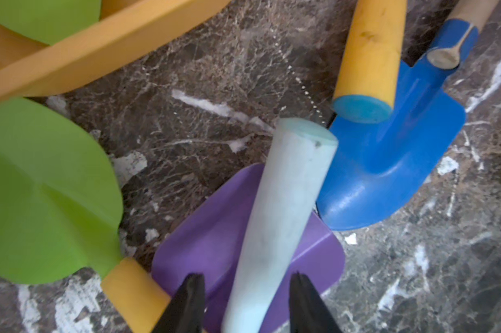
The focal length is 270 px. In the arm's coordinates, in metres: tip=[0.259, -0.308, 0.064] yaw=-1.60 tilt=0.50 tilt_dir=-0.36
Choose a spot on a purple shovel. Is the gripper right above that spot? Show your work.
Purple shovel: at (211, 232)
Spot straight below the gripper: (235, 252)
Gap right in the image ≈ -0.011 m
Gap up in the image ≈ 0.006 m
Image right, in the arm's axes = (cos(yaw), sin(yaw)) = (cos(-1.60), sin(-1.60)) = (-0.029, -1.000)
Image up, in the arm's axes = (-sin(yaw), cos(yaw)) = (1.000, -0.029)
Move = gap right × image right + gap up × image up = -0.011 × (-0.029, -1.000) + 0.006 × (1.000, -0.029) = (0.006, 0.011) m
Target = tip + move = (0.259, -0.308) + (0.006, 0.011) = (0.265, -0.297) m
Distance to move = √(0.006² + 0.011²) = 0.013 m
Lined up (within 0.02 m)? 0.013 < 0.02, so yes
